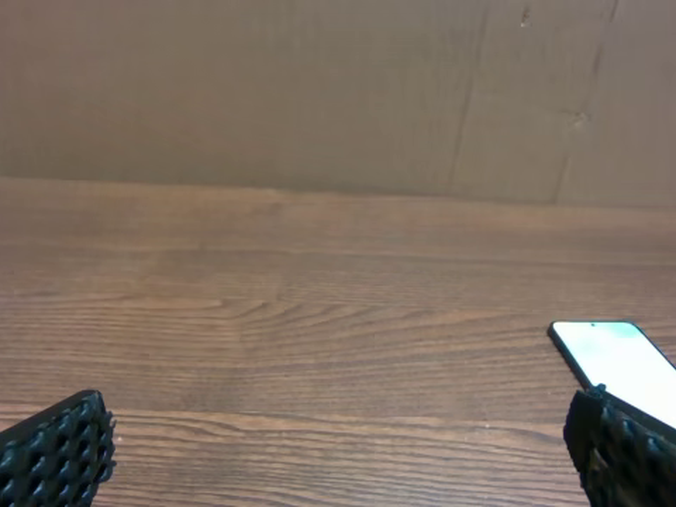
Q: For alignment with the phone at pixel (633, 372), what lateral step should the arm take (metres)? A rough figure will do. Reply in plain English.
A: 0.22 m to the right, approximately.
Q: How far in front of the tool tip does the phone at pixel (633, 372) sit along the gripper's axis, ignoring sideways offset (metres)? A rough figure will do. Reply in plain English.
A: About 0.19 m, forward only.
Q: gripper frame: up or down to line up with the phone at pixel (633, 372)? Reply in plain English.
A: The gripper should go down.
